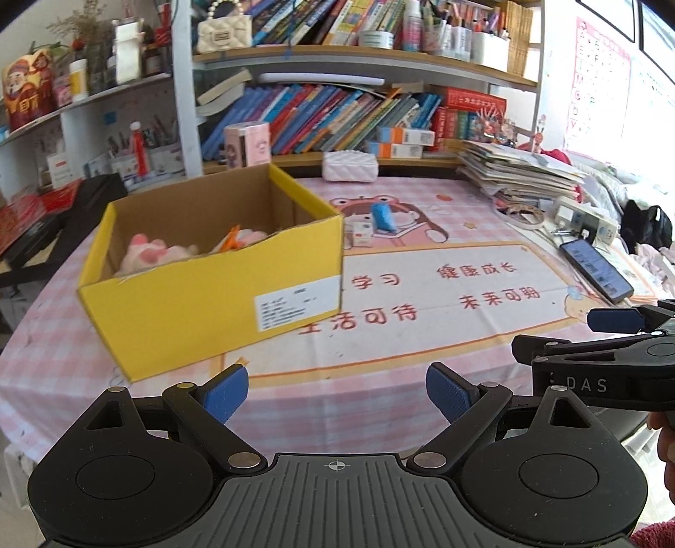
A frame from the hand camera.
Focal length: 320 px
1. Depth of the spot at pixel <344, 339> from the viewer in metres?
0.317m
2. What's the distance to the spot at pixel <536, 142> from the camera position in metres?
0.749m
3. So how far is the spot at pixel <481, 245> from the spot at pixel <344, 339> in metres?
0.314m
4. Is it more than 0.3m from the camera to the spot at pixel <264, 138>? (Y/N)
Y
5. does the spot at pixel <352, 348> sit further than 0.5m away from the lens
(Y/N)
N
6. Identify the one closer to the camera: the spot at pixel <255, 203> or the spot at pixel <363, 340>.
the spot at pixel <363, 340>
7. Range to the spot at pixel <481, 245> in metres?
0.492m
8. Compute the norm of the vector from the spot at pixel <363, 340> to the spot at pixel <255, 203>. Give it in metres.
0.264m
